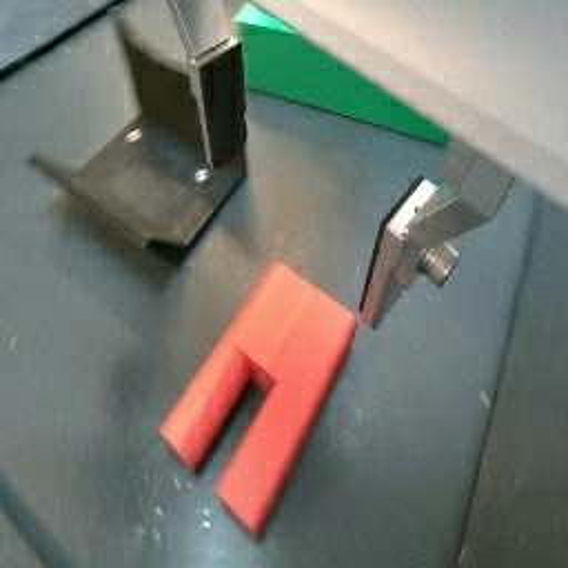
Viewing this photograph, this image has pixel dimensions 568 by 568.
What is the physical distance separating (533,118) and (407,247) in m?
0.057

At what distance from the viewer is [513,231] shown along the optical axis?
0.257m

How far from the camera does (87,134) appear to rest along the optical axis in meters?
0.319

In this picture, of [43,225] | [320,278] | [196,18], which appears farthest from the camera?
[43,225]

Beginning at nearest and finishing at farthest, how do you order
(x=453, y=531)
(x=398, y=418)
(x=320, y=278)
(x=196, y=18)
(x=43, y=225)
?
(x=196, y=18), (x=453, y=531), (x=398, y=418), (x=320, y=278), (x=43, y=225)

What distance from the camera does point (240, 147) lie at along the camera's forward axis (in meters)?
0.172

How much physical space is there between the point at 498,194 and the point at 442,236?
0.065 ft

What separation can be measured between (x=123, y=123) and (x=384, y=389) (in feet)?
0.957

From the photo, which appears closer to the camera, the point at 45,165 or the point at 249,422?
the point at 249,422

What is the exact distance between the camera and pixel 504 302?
0.753 feet

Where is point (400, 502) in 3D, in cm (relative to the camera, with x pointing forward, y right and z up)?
(17.6, 6.3, -8.4)

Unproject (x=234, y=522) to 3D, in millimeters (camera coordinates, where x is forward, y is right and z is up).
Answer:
(173, -22, -90)

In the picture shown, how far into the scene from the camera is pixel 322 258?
24.9 centimetres

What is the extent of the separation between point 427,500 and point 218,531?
0.107 m

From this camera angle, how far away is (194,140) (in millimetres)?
294

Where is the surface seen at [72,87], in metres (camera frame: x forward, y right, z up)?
(0.355, -0.213, 0.153)

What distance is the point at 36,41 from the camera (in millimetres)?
379

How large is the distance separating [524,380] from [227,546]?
170 mm

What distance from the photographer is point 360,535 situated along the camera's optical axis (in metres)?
0.170

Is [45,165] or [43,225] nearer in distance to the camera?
[45,165]

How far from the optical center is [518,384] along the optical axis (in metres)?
0.187
